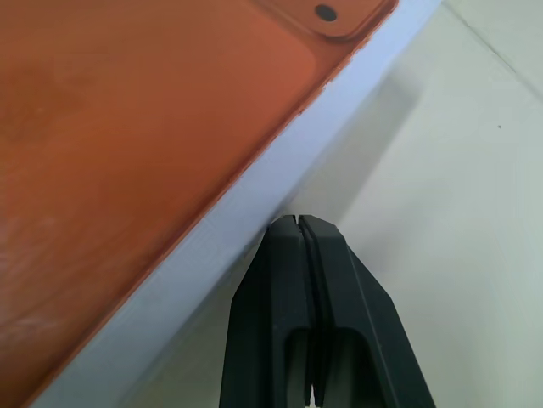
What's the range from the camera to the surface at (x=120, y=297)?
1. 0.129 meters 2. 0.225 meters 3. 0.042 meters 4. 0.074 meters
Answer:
4. 0.074 meters
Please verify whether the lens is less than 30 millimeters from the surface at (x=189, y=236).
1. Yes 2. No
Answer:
2. No
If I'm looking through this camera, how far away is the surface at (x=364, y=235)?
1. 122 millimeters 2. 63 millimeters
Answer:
1. 122 millimeters
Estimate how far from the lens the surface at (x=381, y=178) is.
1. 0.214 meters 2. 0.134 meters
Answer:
2. 0.134 meters
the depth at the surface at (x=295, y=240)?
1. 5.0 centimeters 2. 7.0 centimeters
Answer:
2. 7.0 centimeters
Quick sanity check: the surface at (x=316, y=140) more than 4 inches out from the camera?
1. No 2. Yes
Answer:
1. No
